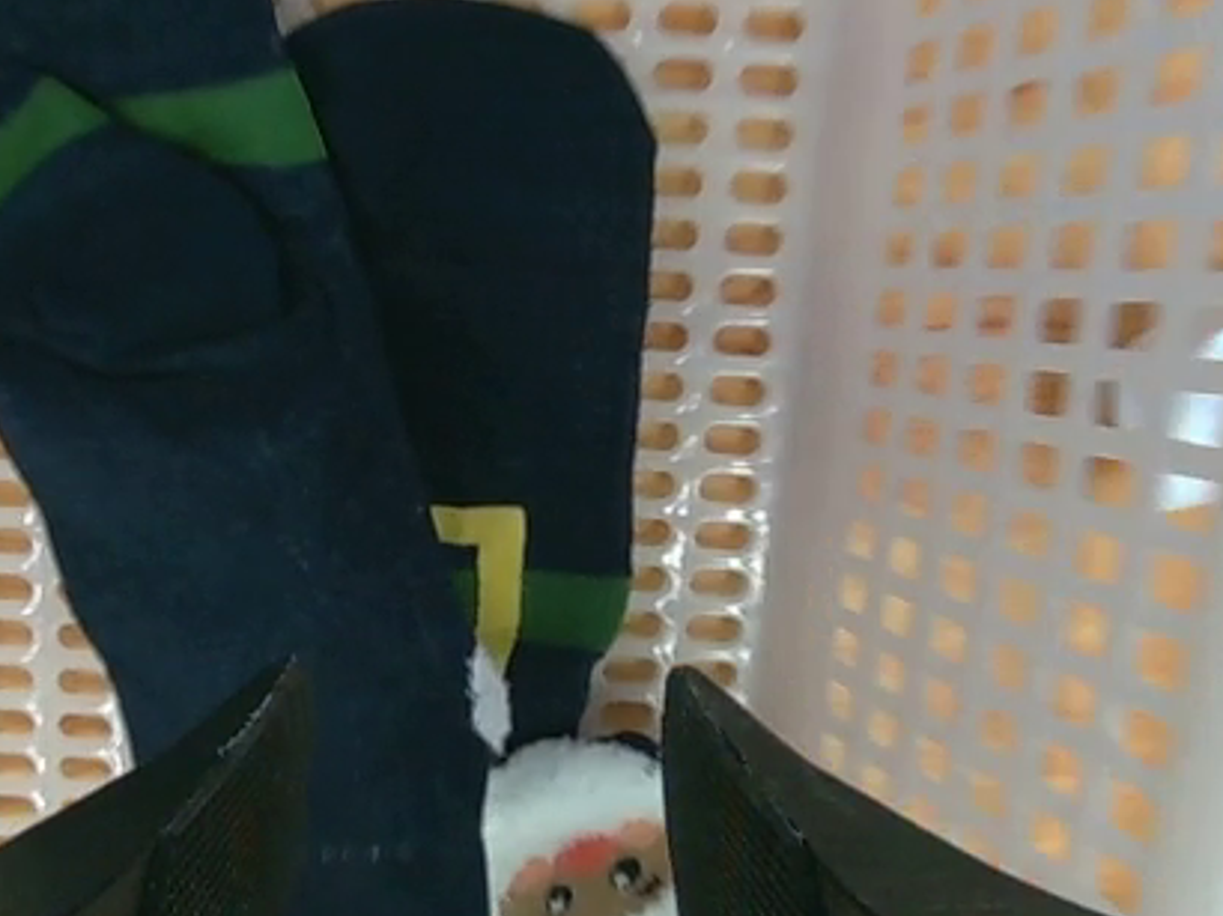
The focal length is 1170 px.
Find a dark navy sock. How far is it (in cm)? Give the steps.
Position in the image: (87, 138)
Edge pixels: (14, 454), (380, 347)
Apparent span = sqrt((380 - 14)^2 + (454 - 347)^2) = 381 px
Real span: about 6.8 cm
Depth = focal length * real span / apparent span = 1170 * 6.8 / 381 = 20.9 cm
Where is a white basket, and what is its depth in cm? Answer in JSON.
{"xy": [1042, 93], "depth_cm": 16.6}
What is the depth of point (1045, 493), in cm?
16.7
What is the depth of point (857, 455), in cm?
21.2
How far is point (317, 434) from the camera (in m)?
0.204
